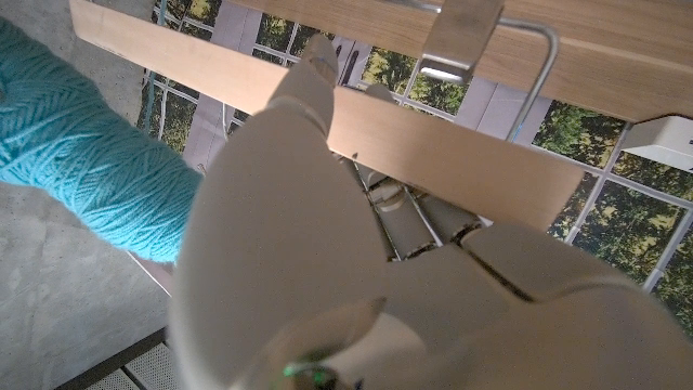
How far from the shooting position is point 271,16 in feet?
2.140

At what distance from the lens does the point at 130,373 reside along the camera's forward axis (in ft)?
3.955

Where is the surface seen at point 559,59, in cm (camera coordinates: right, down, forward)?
(31.6, -18.9, 34.9)

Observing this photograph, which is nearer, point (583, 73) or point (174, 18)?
point (583, 73)

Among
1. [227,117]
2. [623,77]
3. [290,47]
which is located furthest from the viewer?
[227,117]

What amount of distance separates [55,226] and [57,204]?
79 mm

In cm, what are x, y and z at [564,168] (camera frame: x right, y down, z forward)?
(9.1, -1.2, 9.8)

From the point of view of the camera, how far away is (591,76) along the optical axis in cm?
35.6

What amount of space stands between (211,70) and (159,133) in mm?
839

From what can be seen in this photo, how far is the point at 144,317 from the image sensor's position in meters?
1.297

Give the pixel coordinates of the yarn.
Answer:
[76, 163]

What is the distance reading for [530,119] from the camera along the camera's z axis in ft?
1.575

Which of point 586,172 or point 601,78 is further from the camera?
point 586,172

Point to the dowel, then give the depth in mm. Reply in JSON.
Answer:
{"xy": [433, 134], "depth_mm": 116}

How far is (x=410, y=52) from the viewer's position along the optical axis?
516 millimetres

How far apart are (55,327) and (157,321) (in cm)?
47.3

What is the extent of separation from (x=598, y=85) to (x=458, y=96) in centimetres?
20.9

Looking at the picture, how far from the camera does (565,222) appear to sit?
0.462 m

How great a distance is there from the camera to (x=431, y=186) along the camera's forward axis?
0.389 ft
